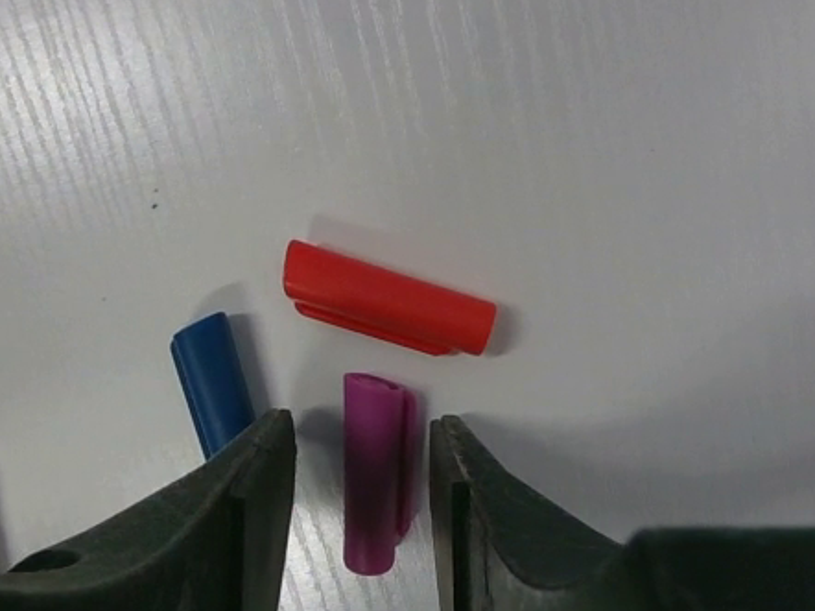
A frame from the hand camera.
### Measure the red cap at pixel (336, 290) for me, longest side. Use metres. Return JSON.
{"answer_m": 0.041}

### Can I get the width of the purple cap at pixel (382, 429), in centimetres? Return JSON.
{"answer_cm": 1.4}

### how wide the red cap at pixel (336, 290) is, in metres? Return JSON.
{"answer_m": 0.013}

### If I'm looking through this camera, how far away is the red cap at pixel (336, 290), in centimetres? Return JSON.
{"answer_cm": 13.9}

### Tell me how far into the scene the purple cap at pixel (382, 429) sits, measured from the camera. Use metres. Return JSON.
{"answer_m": 0.146}

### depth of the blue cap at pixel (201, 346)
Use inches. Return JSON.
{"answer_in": 5.7}

